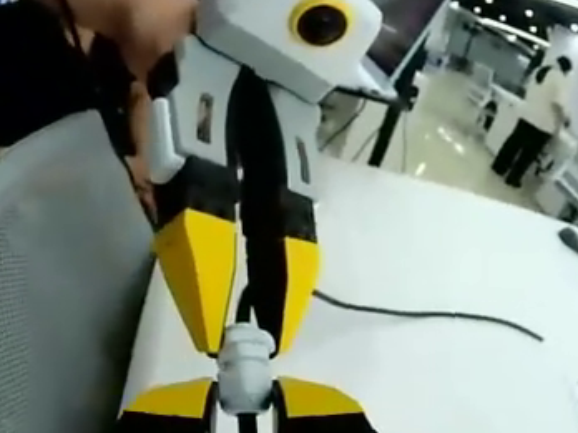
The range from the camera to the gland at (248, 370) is 11 centimetres.
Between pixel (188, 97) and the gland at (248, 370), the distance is 11 centimetres.
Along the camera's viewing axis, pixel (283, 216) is 15 centimetres out.
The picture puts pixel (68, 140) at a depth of 24 centimetres.
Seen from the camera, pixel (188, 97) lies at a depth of 13 centimetres.
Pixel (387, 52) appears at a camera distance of 60 centimetres.
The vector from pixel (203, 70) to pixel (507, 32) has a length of 627 centimetres.
